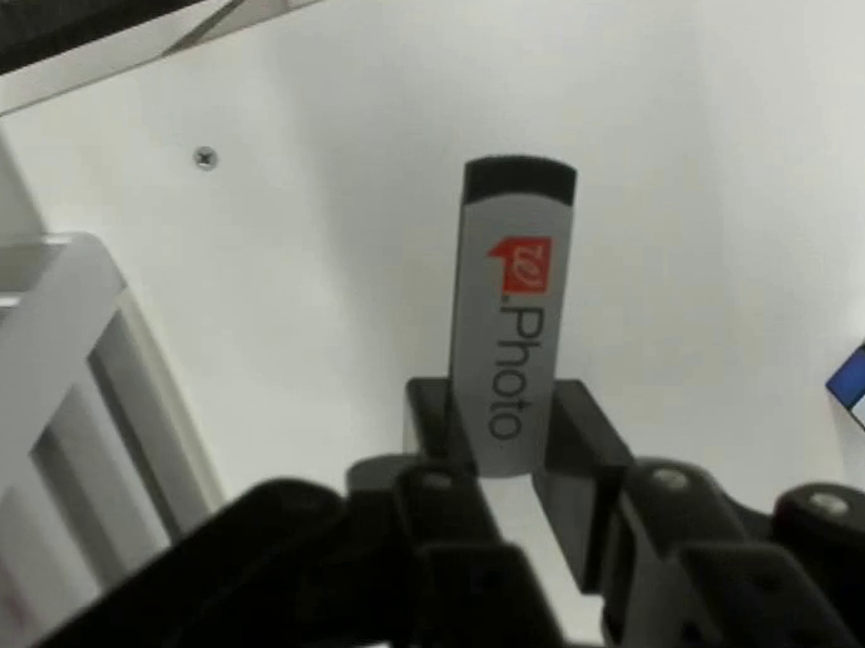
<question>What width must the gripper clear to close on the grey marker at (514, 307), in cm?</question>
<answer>about 2 cm</answer>
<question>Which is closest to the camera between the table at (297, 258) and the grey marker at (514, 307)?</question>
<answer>the grey marker</answer>
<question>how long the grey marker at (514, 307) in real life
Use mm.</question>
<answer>about 55 mm</answer>
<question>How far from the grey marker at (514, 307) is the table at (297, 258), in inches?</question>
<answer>about 7 in</answer>
